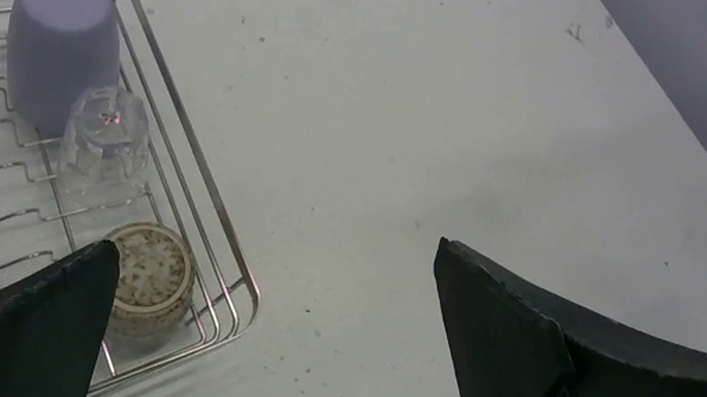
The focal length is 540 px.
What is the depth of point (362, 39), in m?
0.576
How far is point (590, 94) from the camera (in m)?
0.665
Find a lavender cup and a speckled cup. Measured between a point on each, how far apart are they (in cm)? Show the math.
Lavender cup: pixel (61, 28), depth ≈ 31.6 cm
Speckled cup: pixel (155, 290), depth ≈ 33.3 cm
Gap in the image plane ≈ 16.4 cm
Depth gap = 33.3 - 31.6 = 1.7 cm
Total distance = √(gap in the image plane² + depth gap²) = √(16.4² + 1.7²) = 16.5 cm
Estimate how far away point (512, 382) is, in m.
0.100
